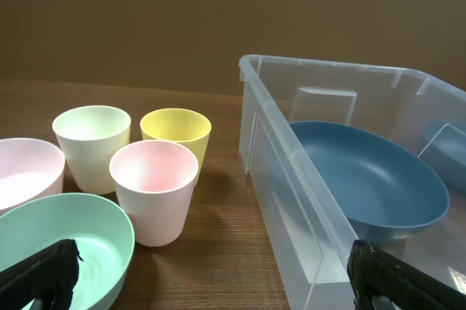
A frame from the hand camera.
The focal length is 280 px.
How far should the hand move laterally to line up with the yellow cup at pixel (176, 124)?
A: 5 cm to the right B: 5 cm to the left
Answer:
B
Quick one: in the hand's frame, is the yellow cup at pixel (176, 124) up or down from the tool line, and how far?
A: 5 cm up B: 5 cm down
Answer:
B
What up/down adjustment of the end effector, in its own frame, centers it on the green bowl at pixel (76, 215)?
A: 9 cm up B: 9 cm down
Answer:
B
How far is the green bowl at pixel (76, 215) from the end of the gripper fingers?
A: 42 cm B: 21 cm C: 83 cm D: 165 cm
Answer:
B
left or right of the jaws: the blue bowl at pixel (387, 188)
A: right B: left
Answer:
A
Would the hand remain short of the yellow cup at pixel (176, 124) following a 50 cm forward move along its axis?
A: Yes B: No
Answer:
B
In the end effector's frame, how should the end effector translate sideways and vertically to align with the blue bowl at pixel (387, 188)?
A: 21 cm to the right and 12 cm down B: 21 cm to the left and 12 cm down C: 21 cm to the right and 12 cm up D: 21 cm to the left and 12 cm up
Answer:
A
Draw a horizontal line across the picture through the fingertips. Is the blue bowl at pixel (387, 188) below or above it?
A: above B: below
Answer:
A
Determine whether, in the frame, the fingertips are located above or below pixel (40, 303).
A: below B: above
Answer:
B
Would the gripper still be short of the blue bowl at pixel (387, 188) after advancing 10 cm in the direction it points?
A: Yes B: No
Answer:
A
